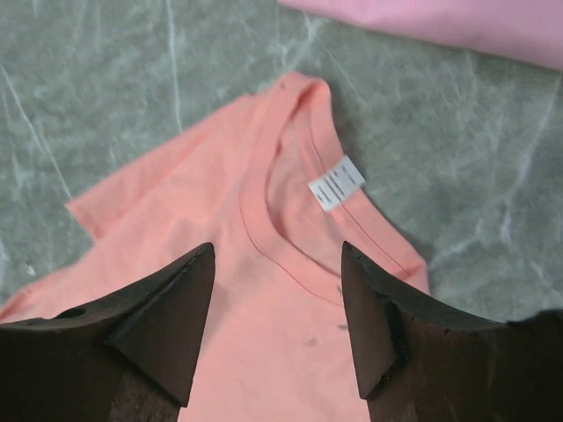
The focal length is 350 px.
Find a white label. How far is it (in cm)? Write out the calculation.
Location: (331, 189)
Edge pixels: (317, 198), (356, 168)
Apparent span = √((356 − 317)² + (198 − 168)²) = 49 px
True span ≈ 3.6 cm
Depth = focal length × true span / apparent span = 350 × 3.6 / 49 = 25.7 cm
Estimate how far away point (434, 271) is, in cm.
24.2
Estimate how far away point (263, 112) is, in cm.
26.9
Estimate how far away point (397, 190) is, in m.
0.25
